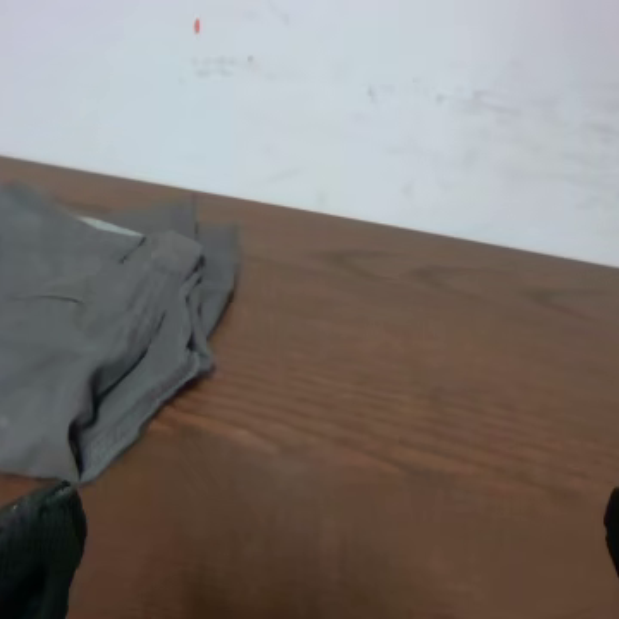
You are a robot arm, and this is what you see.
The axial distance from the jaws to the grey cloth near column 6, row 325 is 23.4 centimeters.
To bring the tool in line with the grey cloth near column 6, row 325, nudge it left.
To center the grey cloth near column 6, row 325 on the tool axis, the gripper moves 21.1 centimeters left and 8.8 centimeters down.
